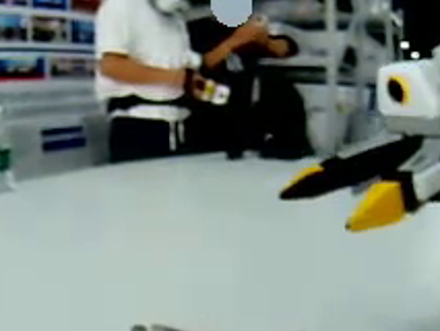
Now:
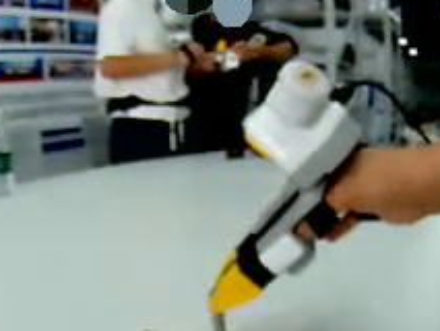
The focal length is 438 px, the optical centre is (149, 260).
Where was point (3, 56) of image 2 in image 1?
[4, 55]
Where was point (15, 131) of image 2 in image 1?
[15, 129]
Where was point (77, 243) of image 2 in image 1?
[74, 240]
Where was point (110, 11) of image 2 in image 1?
[108, 9]
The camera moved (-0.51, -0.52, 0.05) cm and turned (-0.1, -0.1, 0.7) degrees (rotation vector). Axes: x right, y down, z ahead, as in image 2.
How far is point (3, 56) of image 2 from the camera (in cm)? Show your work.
Same point in image 1: (4, 55)
Lens distortion: too large to triangulate
Estimated depth ≈ 220.5 cm
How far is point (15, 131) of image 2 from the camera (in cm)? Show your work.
Same point in image 1: (15, 129)
Lens distortion: too large to triangulate
Estimated depth ≈ 219.6 cm
